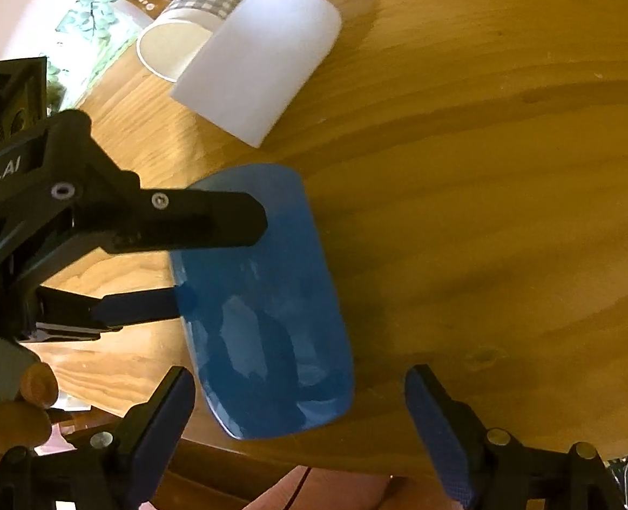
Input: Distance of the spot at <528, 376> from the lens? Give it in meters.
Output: 0.108m
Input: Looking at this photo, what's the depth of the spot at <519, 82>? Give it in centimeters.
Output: 11.8cm
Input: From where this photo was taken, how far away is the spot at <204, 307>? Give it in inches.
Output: 4.8in
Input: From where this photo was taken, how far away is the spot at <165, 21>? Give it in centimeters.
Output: 15.0cm
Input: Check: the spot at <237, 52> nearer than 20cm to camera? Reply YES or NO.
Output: YES
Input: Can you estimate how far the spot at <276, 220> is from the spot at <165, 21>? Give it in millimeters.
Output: 155mm
